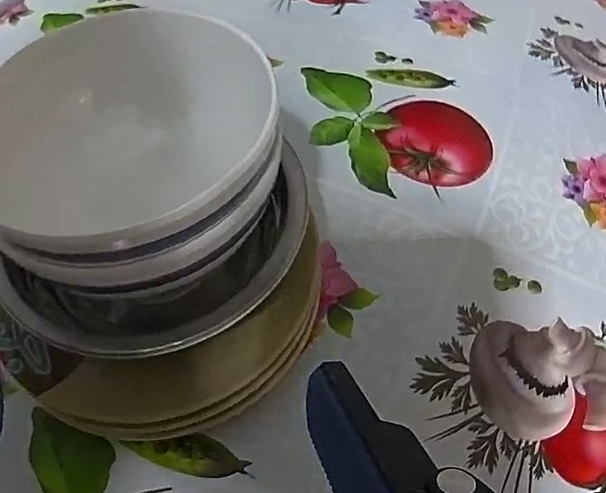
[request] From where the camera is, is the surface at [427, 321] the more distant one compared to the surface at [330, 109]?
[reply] No.
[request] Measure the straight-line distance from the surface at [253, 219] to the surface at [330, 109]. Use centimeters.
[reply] 16.6 centimeters.
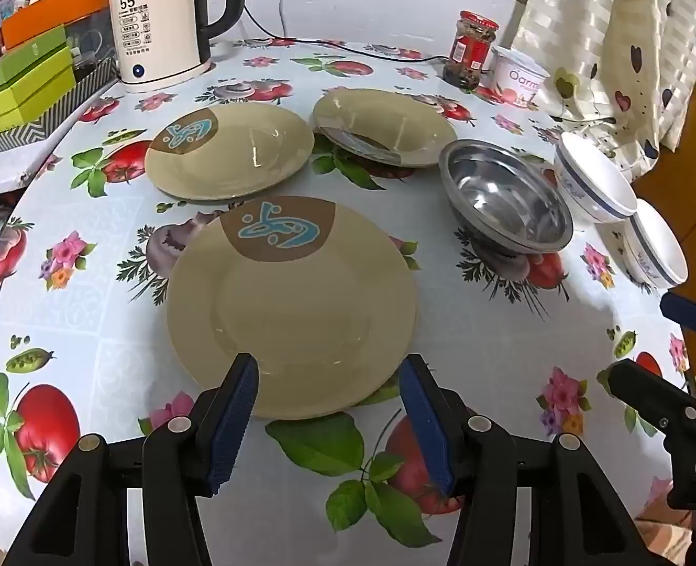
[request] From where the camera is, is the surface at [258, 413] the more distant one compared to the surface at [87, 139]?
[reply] No.
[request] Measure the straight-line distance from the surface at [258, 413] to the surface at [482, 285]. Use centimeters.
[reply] 17.4 centimeters.
